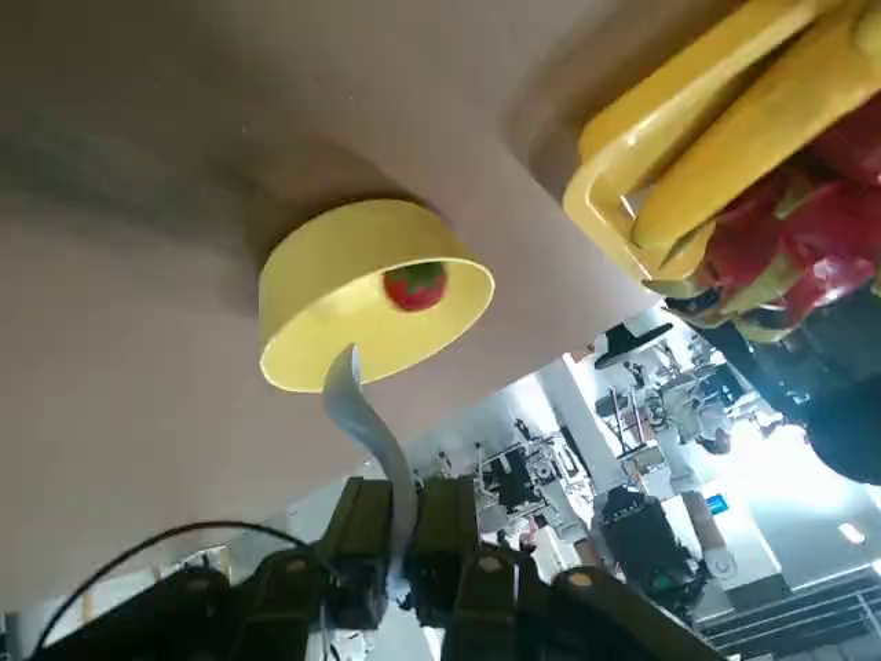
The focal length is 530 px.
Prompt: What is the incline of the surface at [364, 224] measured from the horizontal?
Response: 74°.

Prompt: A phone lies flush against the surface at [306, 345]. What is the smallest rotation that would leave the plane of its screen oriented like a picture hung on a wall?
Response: 25°.

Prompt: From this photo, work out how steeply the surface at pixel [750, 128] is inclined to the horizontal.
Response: 77°.

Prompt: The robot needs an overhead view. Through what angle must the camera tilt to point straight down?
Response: 69°.

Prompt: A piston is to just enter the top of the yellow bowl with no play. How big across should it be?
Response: 11cm.

